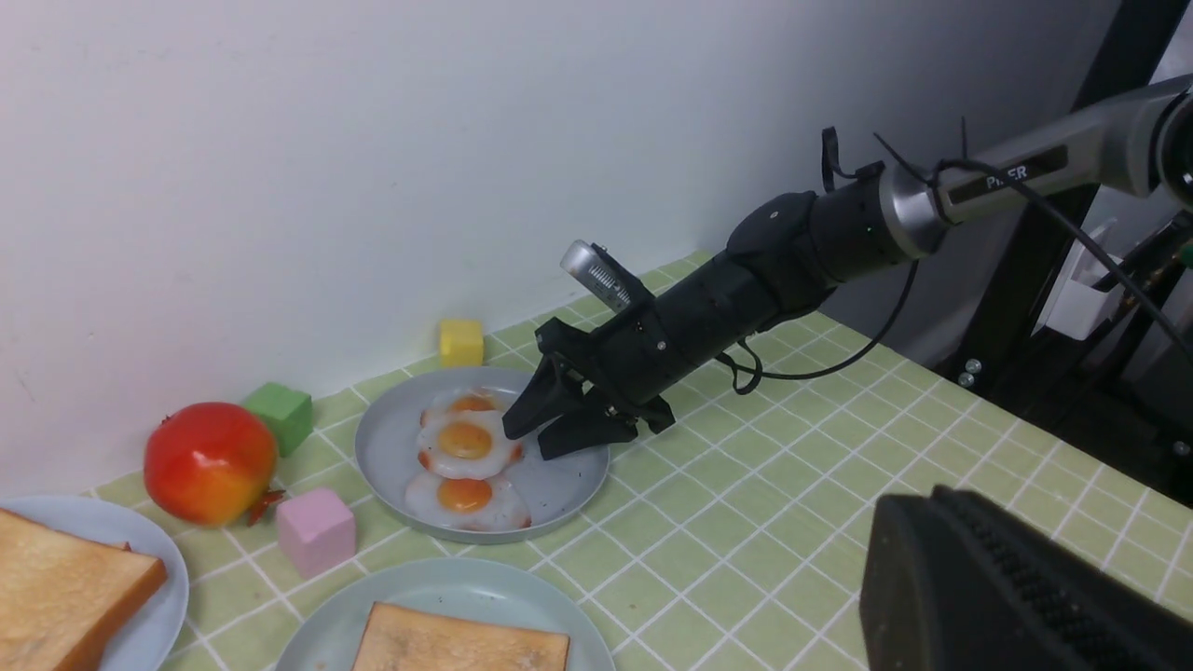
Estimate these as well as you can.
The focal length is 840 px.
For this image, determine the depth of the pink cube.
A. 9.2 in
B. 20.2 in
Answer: B
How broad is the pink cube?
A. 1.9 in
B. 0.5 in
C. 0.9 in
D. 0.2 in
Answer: A
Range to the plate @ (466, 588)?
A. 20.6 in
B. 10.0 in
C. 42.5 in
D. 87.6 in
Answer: A
